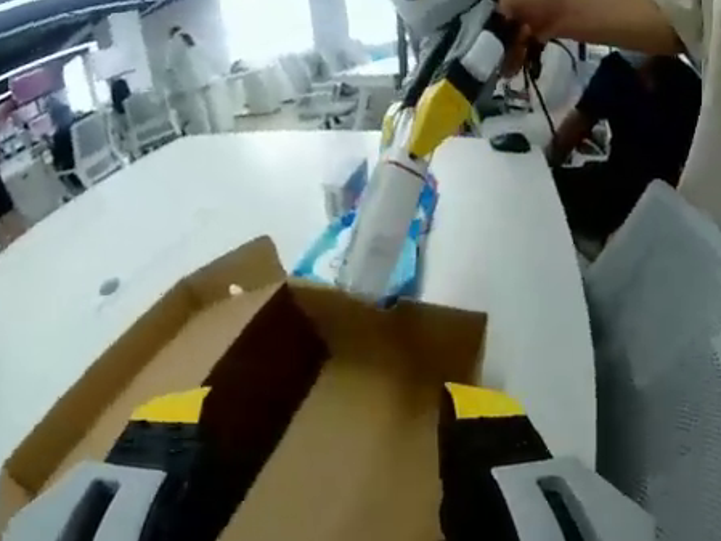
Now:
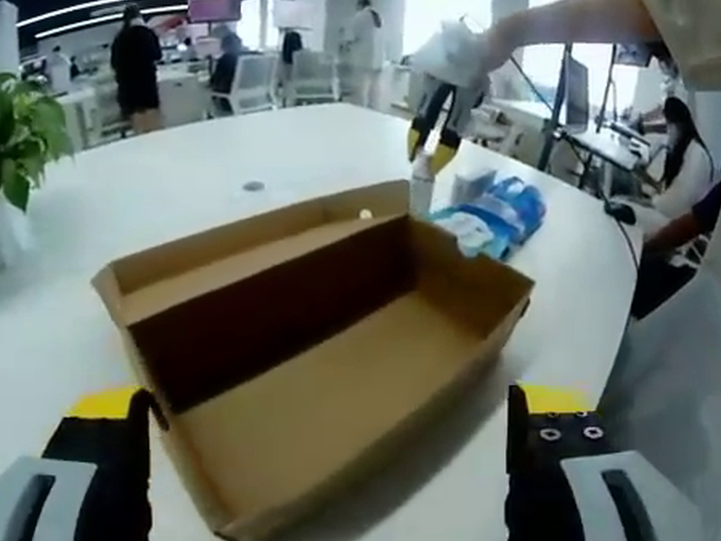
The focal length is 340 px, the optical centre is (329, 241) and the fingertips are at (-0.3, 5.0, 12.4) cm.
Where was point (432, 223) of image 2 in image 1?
[321, 283]
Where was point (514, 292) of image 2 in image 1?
[464, 330]
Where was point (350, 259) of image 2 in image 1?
[250, 358]
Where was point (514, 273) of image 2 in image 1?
[459, 313]
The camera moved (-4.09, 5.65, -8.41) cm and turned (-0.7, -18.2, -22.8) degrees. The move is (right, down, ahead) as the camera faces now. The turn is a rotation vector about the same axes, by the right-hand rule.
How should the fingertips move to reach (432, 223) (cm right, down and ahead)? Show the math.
Match in image 1: (321, 283)
Lens distortion: small
With the camera's turn undone = (321, 283) rotated by (0.7, 18.2, 22.8) degrees = (413, 296)
Parallax in y = 296 - 223 = 73 px
Pixels from centre = 296 - 241 = 55 px
Depth = (focal length * move down - pixels from centre * move ahead) / parallax = (340 * 5.65 - 55 * (-8.41)) / 73 = (1921 - (-462.55)) / 73 = 2383.55 / 73 = 32.7 cm
Right of the camera ~ 10.3 cm
Down from the camera ~ -1.7 cm
Offset = (right, down, depth) - fingertips = (10.3, -1.7, 32.7) - (-0.3, 5.0, 12.4) = (10.6, -6.7, 20.3) cm
If I closed now, would that point be between the fingertips? no
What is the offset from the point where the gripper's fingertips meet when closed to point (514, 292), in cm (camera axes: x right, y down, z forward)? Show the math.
Match in image 1: (464, 330)
Lens distortion: large, but it mostly cancels out here
With the camera's turn undone = (464, 330) rotated by (0.7, 18.2, 22.8) degrees = (551, 418)
Parallax in y = 418 - 292 = 126 px
Pixels from centre = 418 - 241 = 177 px
Depth = (focal length * move down - pixels from centre * move ahead) / parallax = (340 * 5.65 - 177 * (-8.41)) / 126 = (1921 - (-1488.57)) / 126 = 3409.57 / 126 = 27.1 cm
Right of the camera ~ 16.7 cm
Down from the camera ~ 4.6 cm
Offset = (right, down, depth) - fingertips = (16.7, 4.6, 27.1) - (-0.3, 5.0, 12.4) = (17.0, -0.4, 14.7) cm
If I closed now, would that point be between the fingertips? no
